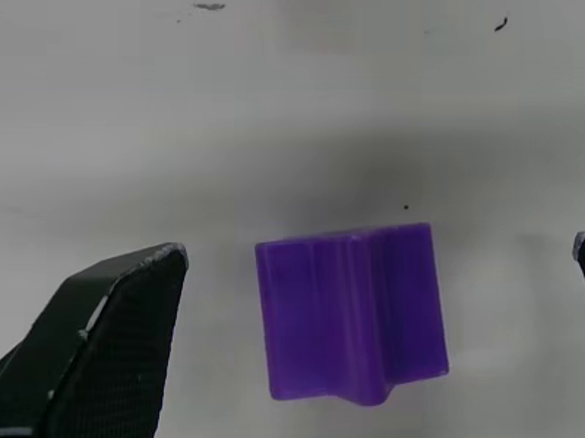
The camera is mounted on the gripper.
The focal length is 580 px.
Is the purple block at pixel [351, 305] small enough across to fit a 3 inches opening?
Answer: Yes.
